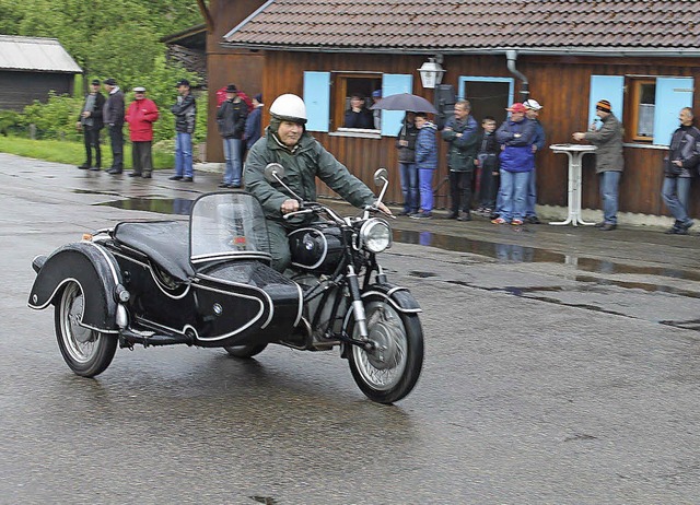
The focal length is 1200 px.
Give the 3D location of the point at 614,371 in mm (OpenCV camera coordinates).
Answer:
(1836, 825, 8328)

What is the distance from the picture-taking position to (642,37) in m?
18.0

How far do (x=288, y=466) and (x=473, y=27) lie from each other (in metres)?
15.4

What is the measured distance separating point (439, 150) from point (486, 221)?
2.20m

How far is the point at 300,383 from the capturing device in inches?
303

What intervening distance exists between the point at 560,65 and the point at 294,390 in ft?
42.7

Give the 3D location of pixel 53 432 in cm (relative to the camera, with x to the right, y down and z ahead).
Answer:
(-158, 96, 639)

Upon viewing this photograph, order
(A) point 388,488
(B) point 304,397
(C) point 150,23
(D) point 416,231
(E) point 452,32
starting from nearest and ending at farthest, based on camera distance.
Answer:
(A) point 388,488, (B) point 304,397, (D) point 416,231, (E) point 452,32, (C) point 150,23

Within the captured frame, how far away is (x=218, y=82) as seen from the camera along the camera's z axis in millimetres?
27703

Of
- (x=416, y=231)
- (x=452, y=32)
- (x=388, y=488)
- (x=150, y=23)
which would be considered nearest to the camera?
(x=388, y=488)

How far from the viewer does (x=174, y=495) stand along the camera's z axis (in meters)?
5.42

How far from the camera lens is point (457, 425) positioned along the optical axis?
6766mm

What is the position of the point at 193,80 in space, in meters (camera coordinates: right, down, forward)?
(-4.52, -4.96, 34.50)

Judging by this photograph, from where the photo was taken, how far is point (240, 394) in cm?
737

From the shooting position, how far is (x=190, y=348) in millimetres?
8695

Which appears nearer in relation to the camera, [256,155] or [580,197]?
[256,155]

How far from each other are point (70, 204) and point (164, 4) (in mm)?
30672

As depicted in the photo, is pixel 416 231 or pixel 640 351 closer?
pixel 640 351

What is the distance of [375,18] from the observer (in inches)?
858

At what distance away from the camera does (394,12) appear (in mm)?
21750

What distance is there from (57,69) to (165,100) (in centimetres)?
1184

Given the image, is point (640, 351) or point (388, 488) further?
point (640, 351)

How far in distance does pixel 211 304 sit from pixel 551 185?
13.0 m
